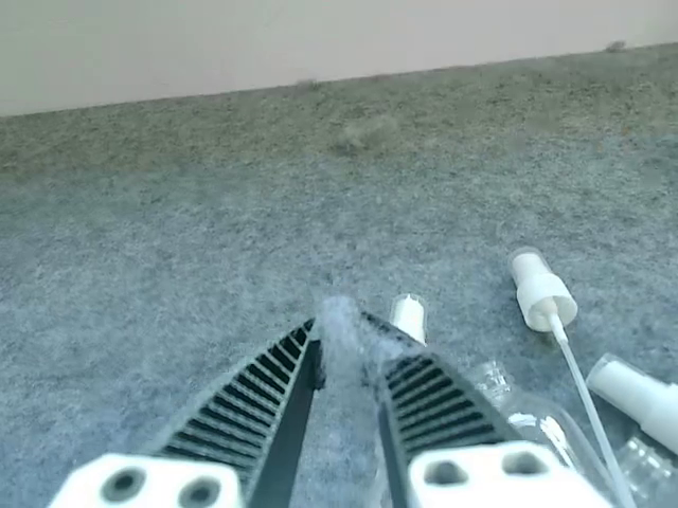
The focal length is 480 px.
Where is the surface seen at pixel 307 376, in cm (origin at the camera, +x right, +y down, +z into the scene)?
(-0.8, 3.0, 11.8)

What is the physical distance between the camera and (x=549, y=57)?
41.1 cm

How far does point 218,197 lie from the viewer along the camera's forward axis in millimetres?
324

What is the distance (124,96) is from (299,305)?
30.3 centimetres

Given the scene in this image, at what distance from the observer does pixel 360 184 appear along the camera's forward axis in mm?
317

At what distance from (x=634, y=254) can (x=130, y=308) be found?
0.881ft

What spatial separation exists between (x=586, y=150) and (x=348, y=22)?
0.212m

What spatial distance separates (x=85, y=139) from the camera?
39.8cm

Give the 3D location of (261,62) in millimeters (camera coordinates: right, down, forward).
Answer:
(-67, -165, 415)

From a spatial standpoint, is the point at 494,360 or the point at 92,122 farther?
the point at 92,122

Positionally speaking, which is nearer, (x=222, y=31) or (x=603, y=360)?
(x=603, y=360)

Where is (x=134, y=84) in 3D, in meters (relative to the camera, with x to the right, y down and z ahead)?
(-0.181, -0.150, 0.426)

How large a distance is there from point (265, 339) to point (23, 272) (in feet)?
0.547

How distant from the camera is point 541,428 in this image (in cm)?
19.2

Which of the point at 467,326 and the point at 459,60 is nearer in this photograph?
the point at 467,326

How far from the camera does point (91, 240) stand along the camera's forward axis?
305mm

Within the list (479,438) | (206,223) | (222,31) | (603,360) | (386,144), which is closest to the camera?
(479,438)

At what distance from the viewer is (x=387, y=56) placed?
41.4cm

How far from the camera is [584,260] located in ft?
0.822

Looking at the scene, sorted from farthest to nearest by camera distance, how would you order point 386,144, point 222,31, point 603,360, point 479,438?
point 222,31 → point 386,144 → point 603,360 → point 479,438

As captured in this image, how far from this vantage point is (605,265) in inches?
9.74

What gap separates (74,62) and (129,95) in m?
0.049

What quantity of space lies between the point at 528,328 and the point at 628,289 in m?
0.057
